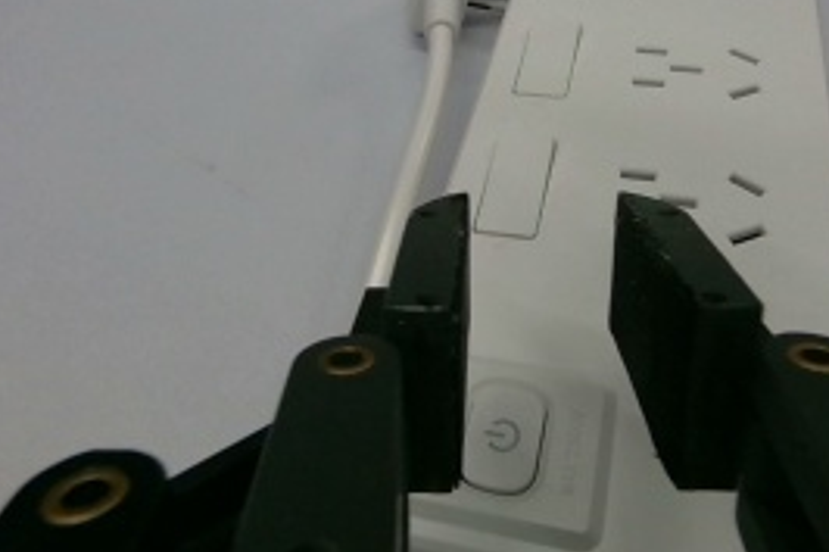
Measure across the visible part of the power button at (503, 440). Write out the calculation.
Real span: about 1.8 cm
Endpoints: (497, 490), (512, 382)
Apparent span = sqrt((512 - 497)^2 + (490 - 382)^2) = 109 px
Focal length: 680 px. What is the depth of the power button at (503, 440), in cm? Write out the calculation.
Depth = focal length * real span / apparent span = 680 * 1.8 / 109 = 11.2 cm
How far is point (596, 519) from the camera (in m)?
0.107
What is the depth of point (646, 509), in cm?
10.7
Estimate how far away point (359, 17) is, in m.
0.245
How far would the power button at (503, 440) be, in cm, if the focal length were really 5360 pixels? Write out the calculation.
Depth = focal length * real span / apparent span = 5360 * 1.8 / 109 = 88.5 cm
